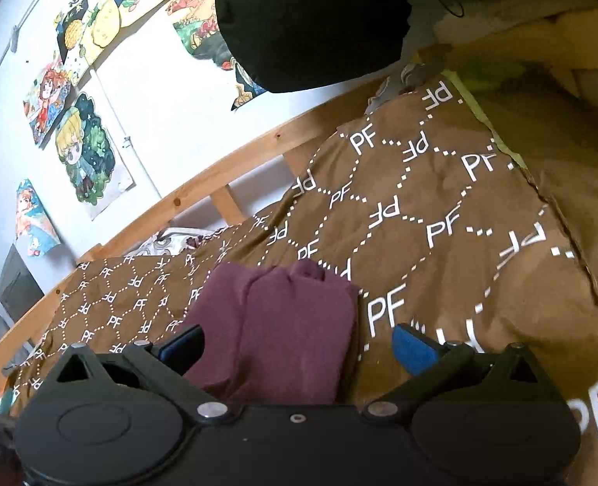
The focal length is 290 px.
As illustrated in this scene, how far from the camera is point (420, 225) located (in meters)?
0.216

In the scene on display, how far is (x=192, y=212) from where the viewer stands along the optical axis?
26.48 inches

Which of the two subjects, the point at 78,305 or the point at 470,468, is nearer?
the point at 470,468

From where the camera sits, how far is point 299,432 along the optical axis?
1.91 inches

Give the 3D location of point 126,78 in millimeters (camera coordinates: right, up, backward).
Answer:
(-455, 443, -582)

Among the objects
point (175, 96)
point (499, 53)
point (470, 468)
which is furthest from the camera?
point (175, 96)

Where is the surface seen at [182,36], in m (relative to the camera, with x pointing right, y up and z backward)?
(-0.276, 0.499, -0.527)

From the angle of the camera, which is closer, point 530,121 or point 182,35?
point 530,121

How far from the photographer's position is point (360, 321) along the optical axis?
0.193 m

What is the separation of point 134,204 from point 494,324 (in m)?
0.859

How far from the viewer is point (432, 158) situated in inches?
9.37

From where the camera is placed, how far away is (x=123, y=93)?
0.601 meters

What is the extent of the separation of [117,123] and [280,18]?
634 mm

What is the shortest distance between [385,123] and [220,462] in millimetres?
323

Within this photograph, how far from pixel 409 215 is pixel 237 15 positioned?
28.9 cm

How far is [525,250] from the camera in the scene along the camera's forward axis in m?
0.114

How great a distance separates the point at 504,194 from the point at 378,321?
0.411 ft

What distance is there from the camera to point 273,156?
0.570 m

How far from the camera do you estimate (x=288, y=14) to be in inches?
9.09

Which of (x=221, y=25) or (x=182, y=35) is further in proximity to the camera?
(x=182, y=35)

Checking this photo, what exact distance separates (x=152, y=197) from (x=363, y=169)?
63.1 centimetres

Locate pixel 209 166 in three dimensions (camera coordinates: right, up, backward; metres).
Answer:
(-0.196, 0.171, -0.608)

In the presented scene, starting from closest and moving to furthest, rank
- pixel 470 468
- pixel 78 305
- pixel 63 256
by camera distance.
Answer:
1. pixel 470 468
2. pixel 78 305
3. pixel 63 256
